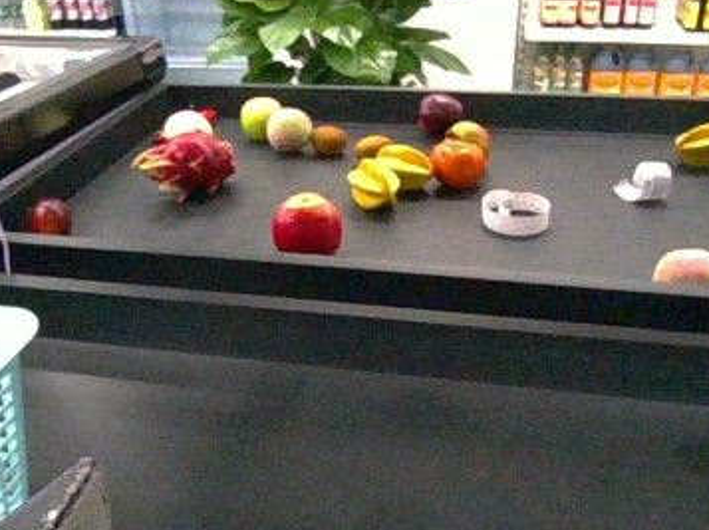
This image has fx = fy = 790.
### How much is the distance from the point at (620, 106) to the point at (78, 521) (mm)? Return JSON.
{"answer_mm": 1559}

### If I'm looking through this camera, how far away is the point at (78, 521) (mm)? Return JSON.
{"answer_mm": 88}

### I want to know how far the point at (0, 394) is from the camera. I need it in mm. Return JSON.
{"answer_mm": 544}

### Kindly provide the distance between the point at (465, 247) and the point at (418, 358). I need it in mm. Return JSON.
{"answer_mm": 323}

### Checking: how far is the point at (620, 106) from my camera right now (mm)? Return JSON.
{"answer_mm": 1514}

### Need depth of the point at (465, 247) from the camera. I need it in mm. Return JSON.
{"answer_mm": 1121}

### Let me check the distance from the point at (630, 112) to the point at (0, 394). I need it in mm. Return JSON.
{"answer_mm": 1293}

